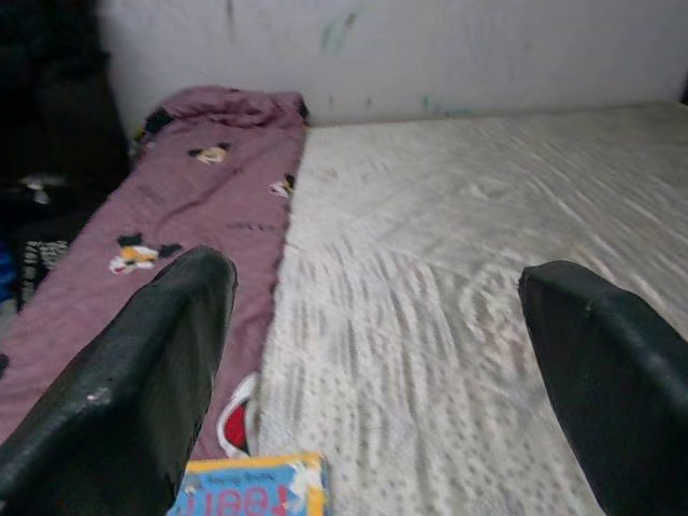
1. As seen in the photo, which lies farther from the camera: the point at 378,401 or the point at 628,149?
the point at 628,149
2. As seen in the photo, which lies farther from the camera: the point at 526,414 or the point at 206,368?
the point at 526,414
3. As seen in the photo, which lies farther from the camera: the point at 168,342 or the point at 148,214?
the point at 148,214
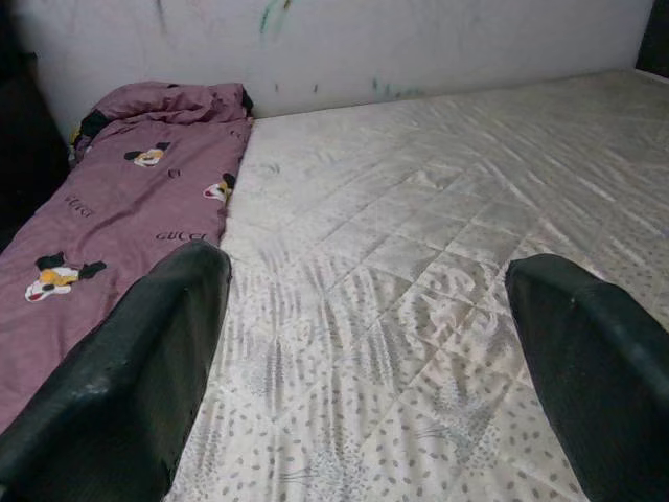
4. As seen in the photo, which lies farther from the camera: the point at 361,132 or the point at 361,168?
the point at 361,132
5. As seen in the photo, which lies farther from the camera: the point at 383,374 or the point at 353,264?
the point at 353,264
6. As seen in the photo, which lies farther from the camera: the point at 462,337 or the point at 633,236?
the point at 633,236
